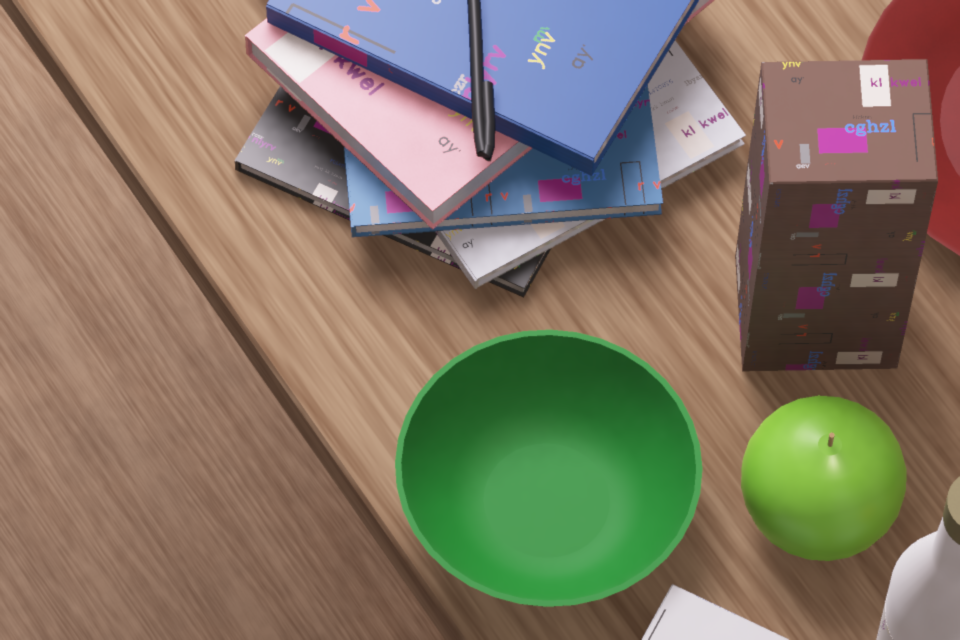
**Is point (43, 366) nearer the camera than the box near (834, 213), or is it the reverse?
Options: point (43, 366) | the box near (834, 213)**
the box near (834, 213)

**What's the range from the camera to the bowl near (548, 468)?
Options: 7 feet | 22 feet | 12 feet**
7 feet

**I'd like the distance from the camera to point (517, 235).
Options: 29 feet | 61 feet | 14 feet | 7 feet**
7 feet

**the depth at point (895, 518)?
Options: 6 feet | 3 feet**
6 feet

